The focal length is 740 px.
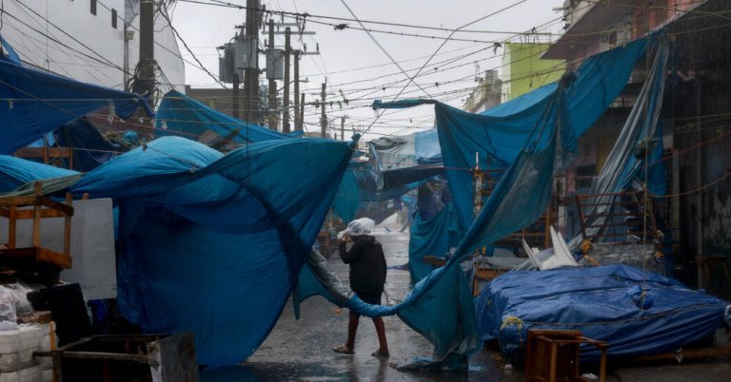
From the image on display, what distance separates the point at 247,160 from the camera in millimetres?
7922

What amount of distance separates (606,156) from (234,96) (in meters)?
8.74

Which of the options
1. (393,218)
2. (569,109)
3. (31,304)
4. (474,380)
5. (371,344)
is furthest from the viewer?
(393,218)

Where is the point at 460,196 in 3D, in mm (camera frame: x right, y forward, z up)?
(1736, 13586, -96)

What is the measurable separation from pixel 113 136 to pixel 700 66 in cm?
987

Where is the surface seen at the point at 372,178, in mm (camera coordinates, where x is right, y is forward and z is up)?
(240, 24938, 432)

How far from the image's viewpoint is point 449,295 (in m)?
8.54

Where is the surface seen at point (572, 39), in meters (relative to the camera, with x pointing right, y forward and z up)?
(6.43, 23.02, 4.71)

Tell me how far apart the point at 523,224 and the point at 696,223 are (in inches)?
219

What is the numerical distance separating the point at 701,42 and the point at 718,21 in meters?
0.56

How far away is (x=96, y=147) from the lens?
44.2 feet

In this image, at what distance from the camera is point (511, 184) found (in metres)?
8.89

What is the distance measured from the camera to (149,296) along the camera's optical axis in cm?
874

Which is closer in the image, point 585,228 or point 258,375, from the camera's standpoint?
point 258,375

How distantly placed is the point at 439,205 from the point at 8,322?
16912mm

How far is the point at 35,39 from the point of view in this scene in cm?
2239

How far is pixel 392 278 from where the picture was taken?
19.2 m

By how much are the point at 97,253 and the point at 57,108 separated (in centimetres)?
334

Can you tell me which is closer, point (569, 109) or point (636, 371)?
point (636, 371)

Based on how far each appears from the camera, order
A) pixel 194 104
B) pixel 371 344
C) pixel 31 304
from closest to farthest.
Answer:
pixel 31 304
pixel 371 344
pixel 194 104

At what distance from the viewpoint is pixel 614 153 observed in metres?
12.2

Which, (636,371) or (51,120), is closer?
(636,371)

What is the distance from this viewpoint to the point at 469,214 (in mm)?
13664
